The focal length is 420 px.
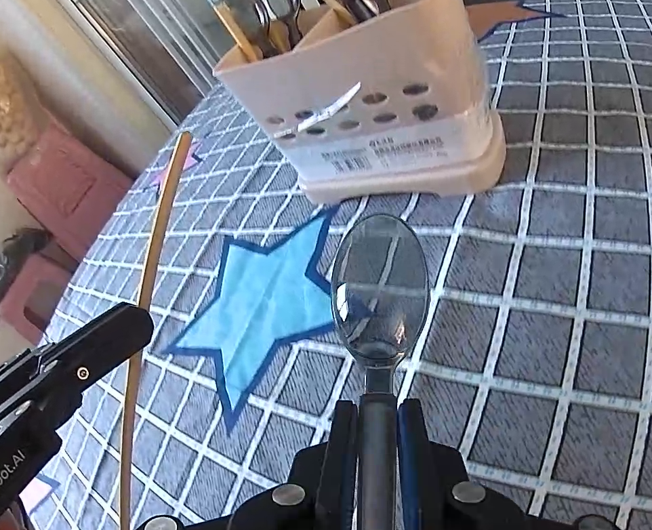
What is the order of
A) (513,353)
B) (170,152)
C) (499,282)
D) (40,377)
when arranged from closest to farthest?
1. (40,377)
2. (513,353)
3. (499,282)
4. (170,152)

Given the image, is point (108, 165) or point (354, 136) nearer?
point (354, 136)

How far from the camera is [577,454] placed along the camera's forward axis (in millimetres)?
139

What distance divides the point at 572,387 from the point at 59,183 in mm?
1612

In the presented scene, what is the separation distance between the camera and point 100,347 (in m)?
0.145

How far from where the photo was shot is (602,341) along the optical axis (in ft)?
0.527

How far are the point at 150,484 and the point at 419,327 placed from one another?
0.235 meters

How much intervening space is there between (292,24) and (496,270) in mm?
216

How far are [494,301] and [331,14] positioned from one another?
20.7 cm

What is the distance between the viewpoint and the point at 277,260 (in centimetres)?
30.7

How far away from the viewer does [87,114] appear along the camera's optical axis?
49.55 inches

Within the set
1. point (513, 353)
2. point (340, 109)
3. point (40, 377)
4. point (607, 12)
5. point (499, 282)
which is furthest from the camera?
point (607, 12)

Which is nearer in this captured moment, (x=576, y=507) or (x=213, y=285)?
(x=576, y=507)

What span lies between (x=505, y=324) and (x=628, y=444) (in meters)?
0.086

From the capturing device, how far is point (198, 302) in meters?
0.329

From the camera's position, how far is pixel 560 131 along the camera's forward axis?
0.814 feet

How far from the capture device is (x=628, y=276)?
170 mm

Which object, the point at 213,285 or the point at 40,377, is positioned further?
the point at 213,285

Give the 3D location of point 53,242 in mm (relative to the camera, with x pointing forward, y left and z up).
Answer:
(1345, 1039, 114)

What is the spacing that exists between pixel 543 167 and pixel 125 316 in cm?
24.9

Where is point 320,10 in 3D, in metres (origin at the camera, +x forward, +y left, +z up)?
(0.249, 0.008, 0.175)

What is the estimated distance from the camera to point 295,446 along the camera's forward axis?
0.691ft

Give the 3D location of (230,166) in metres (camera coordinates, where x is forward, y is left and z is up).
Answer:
(0.448, 0.107, 0.110)
